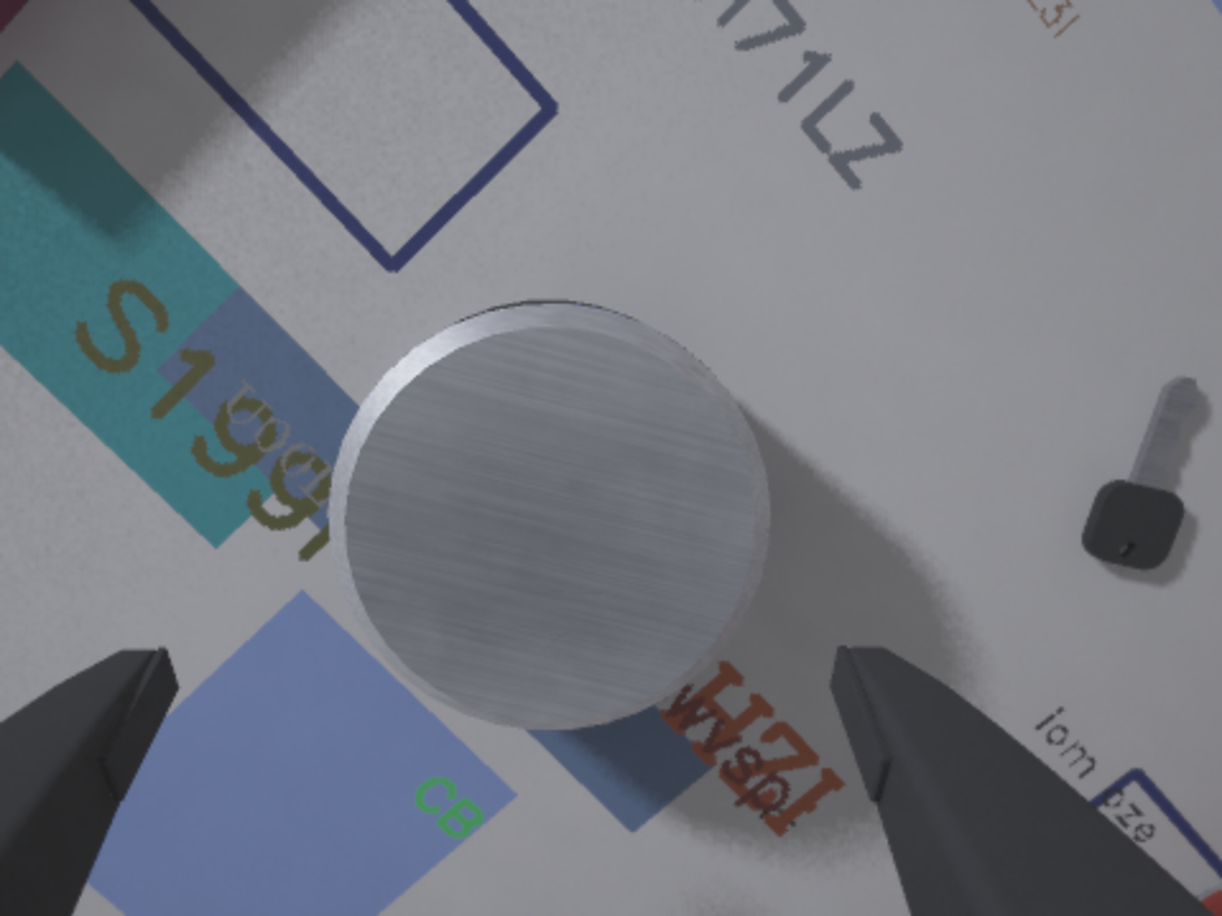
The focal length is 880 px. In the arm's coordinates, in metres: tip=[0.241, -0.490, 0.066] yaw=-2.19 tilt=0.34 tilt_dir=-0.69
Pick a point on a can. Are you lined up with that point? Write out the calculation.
Can: at (549, 516)
Where the gripper would land: (507, 599)
Error right in the image ≈ 0.008 m
Error up in the image ≈ 0.016 m
Image right, in the arm's axes = (cos(yaw), sin(yaw)) = (cos(-2.19), sin(-2.19)) = (-0.580, -0.814)
Image up, in the arm's axes = (-sin(yaw), cos(yaw)) = (0.814, -0.580)
Move = error right × image right + error up × image up = 0.008 × (-0.580, -0.814) + 0.016 × (0.814, -0.580) = (0.008, -0.016) m
New position = tip + move = (0.241, -0.490) + (0.008, -0.016) = (0.249, -0.506) m
Distance to move = √(0.008² + (-0.016)²) = 0.018 m
Lined up (within 0.02 m)? 0.018 < 0.02, so yes
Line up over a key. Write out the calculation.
Key: at (1144, 493)
Where the gripper would land: (507, 599)
Error right in the image ≈ 0.142 m
Error up in the image ≈ 0.011 m
Image right, in the arm's axes = (cos(yaw), sin(yaw)) = (cos(-2.19), sin(-2.19)) = (-0.580, -0.814)
Image up, in the arm's axes = (-sin(yaw), cos(yaw)) = (0.814, -0.580)
Move = error right × image right + error up × image up = 0.142 × (-0.580, -0.814) + 0.011 × (0.814, -0.580) = (-0.073, -0.122) m
New position = tip + move = (0.241, -0.490) + (-0.073, -0.122) = (0.168, -0.612) m
Distance to move = √((-0.073)² + (-0.122)²) = 0.142 m
Lined up to begin with (within 0.02 m)? 0.142 ≥ 0.02, so no
